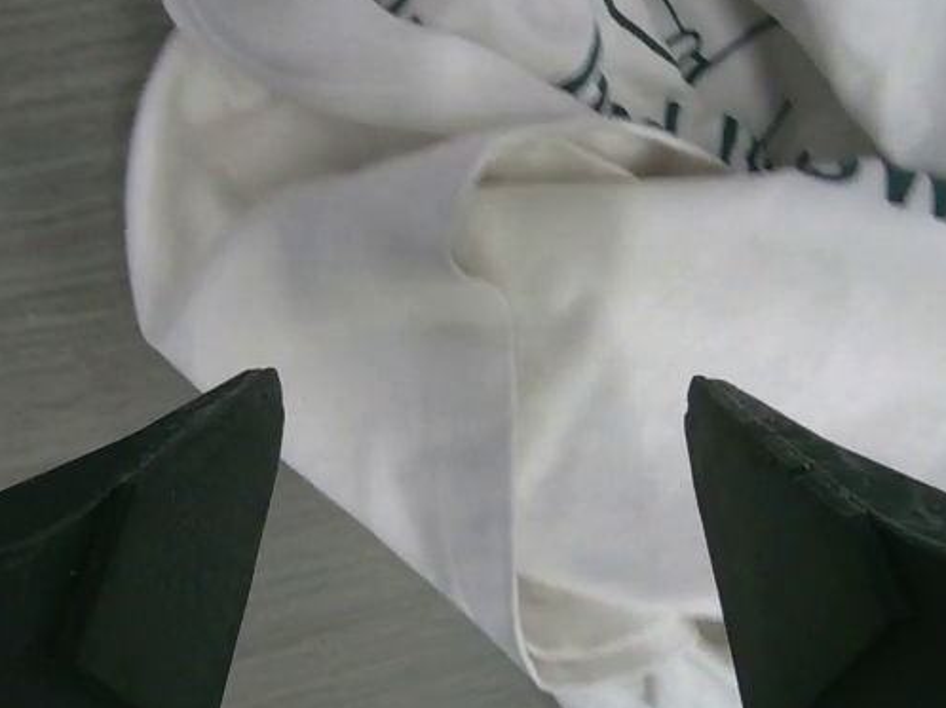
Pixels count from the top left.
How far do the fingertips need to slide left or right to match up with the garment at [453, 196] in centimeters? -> left: 0.5 cm
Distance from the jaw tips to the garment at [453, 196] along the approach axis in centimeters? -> 3.9 cm
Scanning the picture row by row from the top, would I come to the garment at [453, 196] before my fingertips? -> yes
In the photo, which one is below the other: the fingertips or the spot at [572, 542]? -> the spot at [572, 542]
